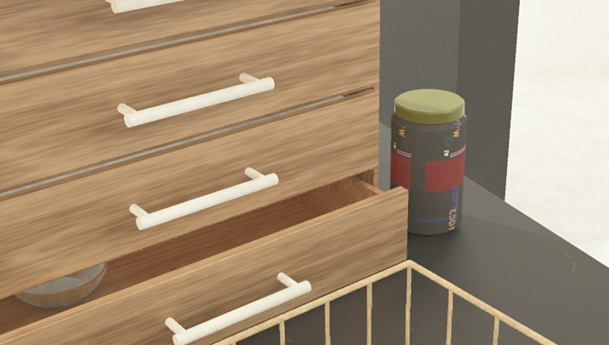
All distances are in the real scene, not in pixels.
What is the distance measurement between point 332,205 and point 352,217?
14.2cm

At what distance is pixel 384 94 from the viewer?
253.1 centimetres

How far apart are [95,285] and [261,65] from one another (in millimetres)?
276

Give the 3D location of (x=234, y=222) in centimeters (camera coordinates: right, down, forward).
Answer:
(-8.2, 5.8, 105.3)

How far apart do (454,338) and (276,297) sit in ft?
0.569

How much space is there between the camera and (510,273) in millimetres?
954

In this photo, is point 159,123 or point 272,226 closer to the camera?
point 159,123

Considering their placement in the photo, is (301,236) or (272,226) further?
(272,226)

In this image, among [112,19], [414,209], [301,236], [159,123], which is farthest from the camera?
[414,209]

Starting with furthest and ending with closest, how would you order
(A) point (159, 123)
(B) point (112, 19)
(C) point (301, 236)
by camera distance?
1. (C) point (301, 236)
2. (A) point (159, 123)
3. (B) point (112, 19)

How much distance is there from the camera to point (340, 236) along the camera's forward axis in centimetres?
89.6

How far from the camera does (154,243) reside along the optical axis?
0.820 metres

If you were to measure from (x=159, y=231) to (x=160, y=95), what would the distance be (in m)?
0.127

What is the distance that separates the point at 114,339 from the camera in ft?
2.525

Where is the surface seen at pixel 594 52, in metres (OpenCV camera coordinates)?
(1.269, -0.522, 3.948)

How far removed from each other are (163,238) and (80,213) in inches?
3.55

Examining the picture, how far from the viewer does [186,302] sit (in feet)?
2.638

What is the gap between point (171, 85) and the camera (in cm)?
77.7

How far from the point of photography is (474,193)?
3.700ft

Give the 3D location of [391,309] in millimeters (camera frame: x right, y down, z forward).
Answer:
(86, 136, 898)

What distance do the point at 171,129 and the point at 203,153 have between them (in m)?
0.043

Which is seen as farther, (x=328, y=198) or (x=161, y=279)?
(x=328, y=198)

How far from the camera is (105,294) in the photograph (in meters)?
0.919
